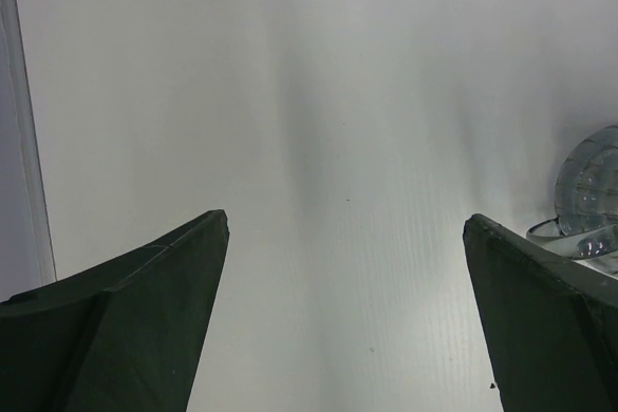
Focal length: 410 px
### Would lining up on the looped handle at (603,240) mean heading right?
Yes.

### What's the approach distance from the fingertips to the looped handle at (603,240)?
0.035 m.

